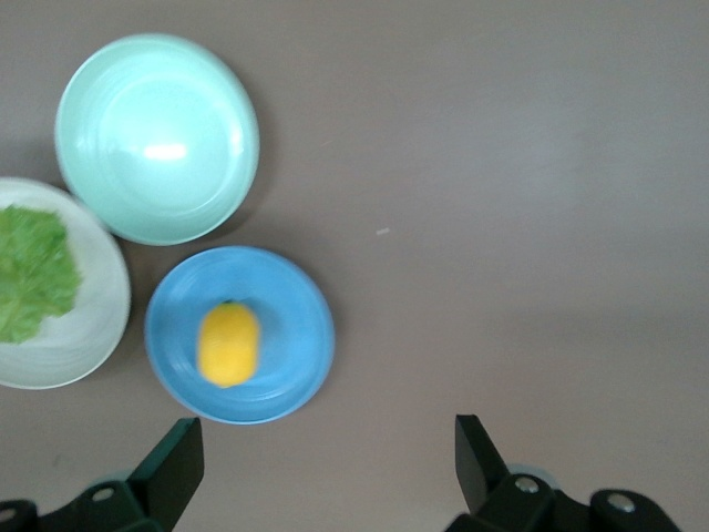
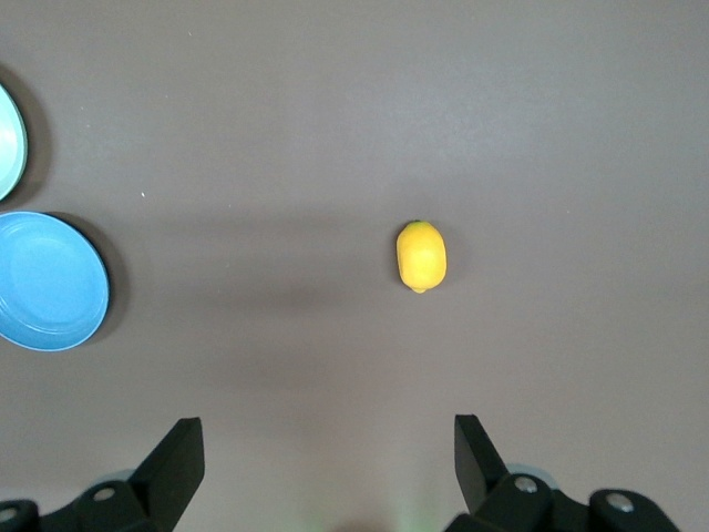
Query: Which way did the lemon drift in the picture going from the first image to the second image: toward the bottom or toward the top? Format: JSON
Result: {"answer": "toward the top"}
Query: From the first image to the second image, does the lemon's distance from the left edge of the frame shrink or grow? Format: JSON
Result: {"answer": "grow"}
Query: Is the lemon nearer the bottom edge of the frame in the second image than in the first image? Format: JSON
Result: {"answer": "no"}
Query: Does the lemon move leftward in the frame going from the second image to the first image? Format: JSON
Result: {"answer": "yes"}
